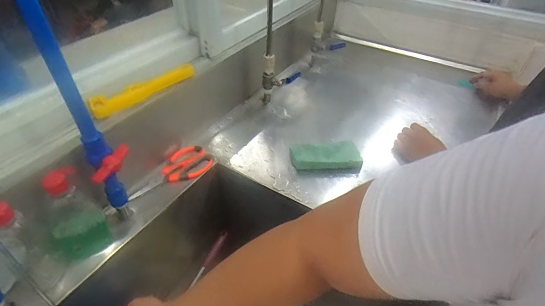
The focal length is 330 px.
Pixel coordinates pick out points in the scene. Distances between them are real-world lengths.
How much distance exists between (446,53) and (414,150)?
1.731ft

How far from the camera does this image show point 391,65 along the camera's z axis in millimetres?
1039

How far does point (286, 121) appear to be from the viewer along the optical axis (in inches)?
32.47

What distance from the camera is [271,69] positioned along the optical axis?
0.801m

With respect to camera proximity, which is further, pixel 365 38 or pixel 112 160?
pixel 365 38

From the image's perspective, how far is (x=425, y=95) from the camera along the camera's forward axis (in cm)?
94.9

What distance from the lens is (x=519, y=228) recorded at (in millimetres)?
169

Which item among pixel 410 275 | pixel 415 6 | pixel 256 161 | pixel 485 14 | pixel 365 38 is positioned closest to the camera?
pixel 410 275

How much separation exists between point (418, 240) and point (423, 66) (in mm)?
983

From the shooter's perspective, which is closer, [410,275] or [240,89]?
[410,275]

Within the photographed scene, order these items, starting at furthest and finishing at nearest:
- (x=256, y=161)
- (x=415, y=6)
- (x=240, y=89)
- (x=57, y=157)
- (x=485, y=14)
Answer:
(x=415, y=6) > (x=485, y=14) > (x=240, y=89) > (x=256, y=161) > (x=57, y=157)

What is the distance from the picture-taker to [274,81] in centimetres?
82.1

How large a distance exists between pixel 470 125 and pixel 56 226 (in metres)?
0.821

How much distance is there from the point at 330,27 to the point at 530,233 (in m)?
1.136

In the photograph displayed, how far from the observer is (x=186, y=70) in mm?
651

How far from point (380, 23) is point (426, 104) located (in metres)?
0.359

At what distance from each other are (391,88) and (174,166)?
684 mm

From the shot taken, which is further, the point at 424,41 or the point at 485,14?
the point at 424,41

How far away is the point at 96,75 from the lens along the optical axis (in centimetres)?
63.7

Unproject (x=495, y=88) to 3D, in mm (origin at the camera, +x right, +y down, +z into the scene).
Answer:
(623, -182, 920)

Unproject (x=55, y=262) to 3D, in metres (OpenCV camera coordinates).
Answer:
(-0.322, 0.164, 0.490)

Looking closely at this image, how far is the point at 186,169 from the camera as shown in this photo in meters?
0.668

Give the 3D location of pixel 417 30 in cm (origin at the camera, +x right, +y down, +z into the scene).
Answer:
(47.3, -40.0, 107.2)
